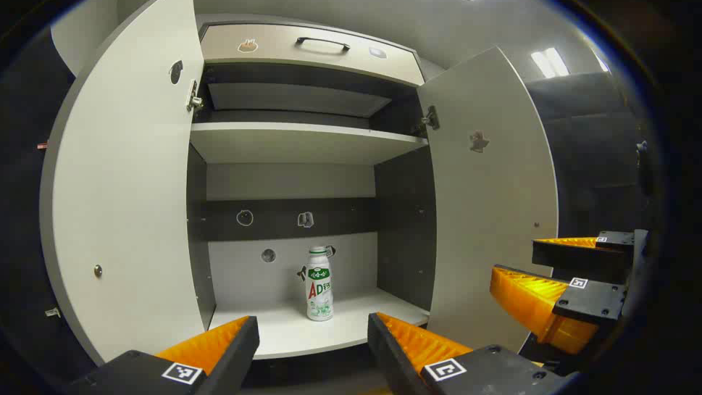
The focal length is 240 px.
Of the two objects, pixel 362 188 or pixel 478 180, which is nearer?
pixel 478 180

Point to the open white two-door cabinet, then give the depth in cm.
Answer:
(311, 143), 46.9 cm

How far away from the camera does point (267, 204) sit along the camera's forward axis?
0.587m

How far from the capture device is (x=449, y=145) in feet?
1.428

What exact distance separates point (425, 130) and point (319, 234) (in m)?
0.419

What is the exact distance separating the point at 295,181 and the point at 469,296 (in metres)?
0.537

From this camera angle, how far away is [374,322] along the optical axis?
0.426 feet

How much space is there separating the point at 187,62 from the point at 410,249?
2.086 ft

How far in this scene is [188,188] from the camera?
34.3 cm

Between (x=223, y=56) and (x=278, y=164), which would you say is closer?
(x=223, y=56)

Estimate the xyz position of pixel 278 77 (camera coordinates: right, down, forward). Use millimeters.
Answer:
(-142, -296, 421)

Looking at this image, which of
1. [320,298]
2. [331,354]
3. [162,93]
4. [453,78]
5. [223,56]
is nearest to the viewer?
[162,93]

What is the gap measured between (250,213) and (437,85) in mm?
580

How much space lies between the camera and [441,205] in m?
0.464

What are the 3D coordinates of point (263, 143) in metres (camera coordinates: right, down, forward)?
(-0.174, -0.126, 0.435)

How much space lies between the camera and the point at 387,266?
26.23 inches

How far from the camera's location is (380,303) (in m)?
0.575

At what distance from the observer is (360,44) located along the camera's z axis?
1.431 ft
